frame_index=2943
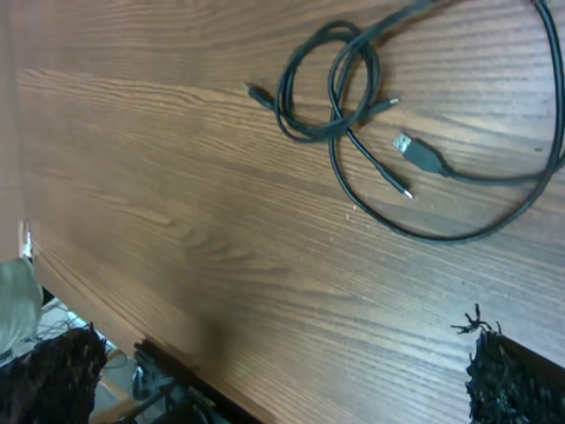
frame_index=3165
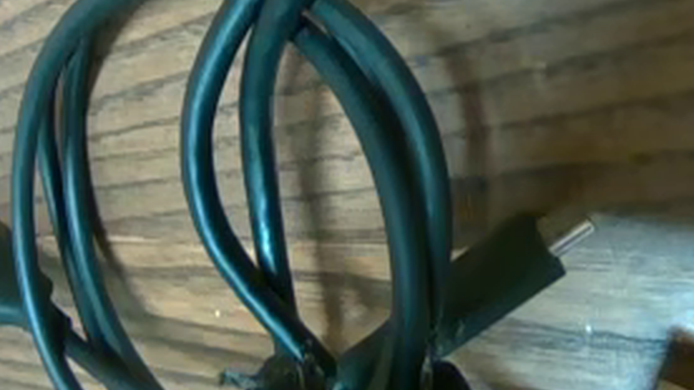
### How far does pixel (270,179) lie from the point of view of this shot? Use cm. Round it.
12 cm.

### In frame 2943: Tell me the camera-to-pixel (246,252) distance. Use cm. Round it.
41 cm.

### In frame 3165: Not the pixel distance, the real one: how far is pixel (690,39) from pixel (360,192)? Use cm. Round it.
6 cm.

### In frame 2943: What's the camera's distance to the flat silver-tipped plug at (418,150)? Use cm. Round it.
27 cm.

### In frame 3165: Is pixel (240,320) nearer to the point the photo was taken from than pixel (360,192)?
No.

